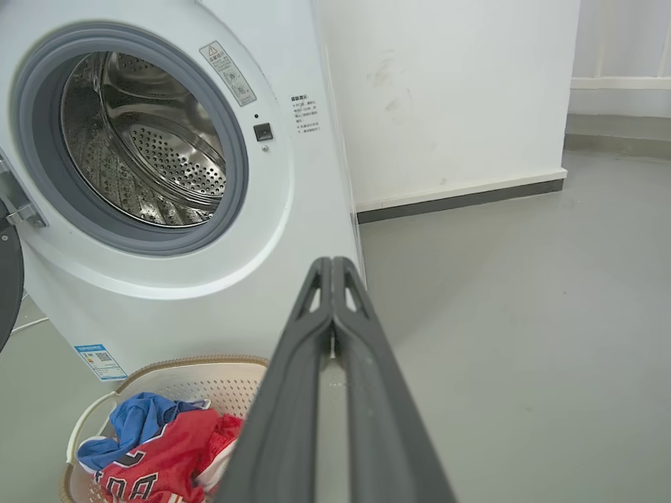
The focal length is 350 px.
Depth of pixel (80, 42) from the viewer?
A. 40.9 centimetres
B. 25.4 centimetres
A
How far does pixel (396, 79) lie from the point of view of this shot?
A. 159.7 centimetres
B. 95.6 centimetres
B
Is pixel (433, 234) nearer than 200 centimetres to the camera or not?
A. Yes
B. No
A
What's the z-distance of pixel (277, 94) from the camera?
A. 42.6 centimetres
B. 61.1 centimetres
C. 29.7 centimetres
A
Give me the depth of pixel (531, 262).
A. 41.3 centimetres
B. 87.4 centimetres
B
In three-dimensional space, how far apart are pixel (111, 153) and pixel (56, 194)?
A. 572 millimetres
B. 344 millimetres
B
